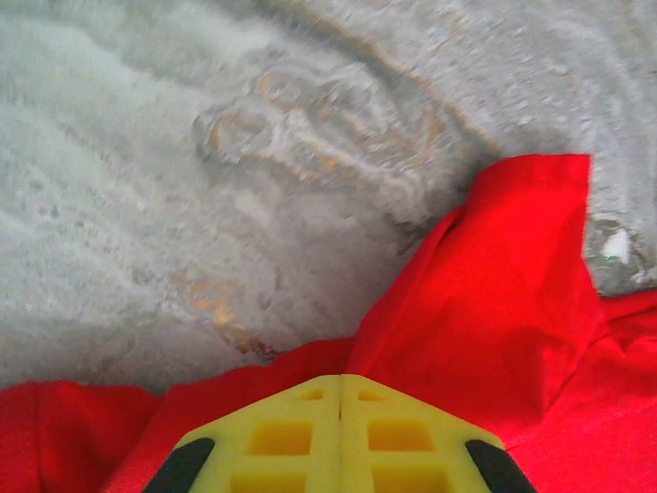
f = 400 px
Pixel [590, 443] is at a depth of 21.0 centimeters.
Pixel [55, 266] is at a depth of 14.0 centimeters.
Pixel [293, 313] is at a depth of 17.1 centimeters.
Pixel [87, 49] is at a depth of 13.2 centimeters.
Pixel [504, 97] is at a depth of 18.3 centimeters.
Pixel [149, 273] is at a depth of 15.0 centimeters.
Pixel [126, 409] appears at a camera distance of 13.0 centimeters.
